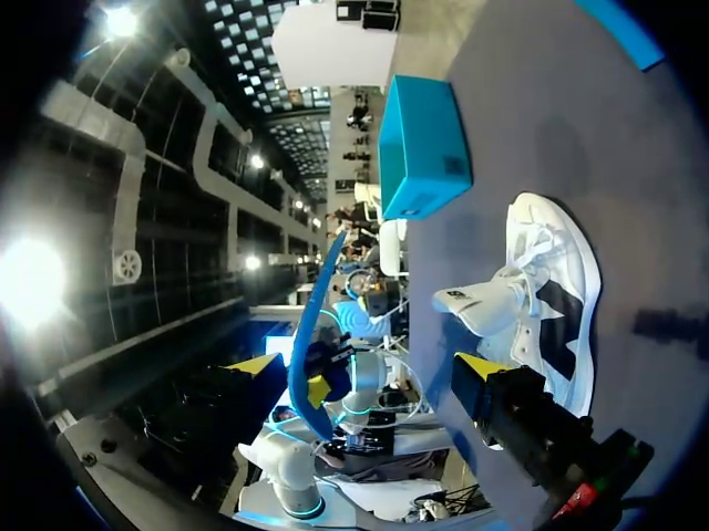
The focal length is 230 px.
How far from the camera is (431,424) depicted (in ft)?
5.251

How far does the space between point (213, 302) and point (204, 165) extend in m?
3.619

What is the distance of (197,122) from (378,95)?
194.96 inches

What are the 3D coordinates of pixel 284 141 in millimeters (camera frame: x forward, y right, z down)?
(6638, -2908, -4453)

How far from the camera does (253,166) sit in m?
6.359

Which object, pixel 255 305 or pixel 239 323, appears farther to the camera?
pixel 255 305

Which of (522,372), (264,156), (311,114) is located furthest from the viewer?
(264,156)

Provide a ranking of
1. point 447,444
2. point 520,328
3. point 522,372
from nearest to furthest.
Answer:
point 522,372 < point 520,328 < point 447,444

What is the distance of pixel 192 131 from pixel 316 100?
3725 millimetres

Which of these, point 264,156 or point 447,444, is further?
point 264,156

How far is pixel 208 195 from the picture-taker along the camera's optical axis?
4.744 m

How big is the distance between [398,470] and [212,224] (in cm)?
655.3

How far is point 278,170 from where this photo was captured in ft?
23.942

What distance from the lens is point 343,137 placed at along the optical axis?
6320 millimetres

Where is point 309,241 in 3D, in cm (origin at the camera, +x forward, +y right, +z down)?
(777.6, -206.5, -104.1)

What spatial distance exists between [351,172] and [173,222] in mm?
5261

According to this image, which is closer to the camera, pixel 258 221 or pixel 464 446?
pixel 464 446

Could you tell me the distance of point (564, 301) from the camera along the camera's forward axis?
6.40 inches

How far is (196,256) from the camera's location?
4.576 m

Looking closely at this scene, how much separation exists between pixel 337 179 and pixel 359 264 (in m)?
4.429

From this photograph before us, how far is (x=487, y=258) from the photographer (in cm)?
39.1

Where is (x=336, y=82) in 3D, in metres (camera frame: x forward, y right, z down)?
(4.266, -0.822, -4.644)

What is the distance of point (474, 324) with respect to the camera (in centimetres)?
16.1
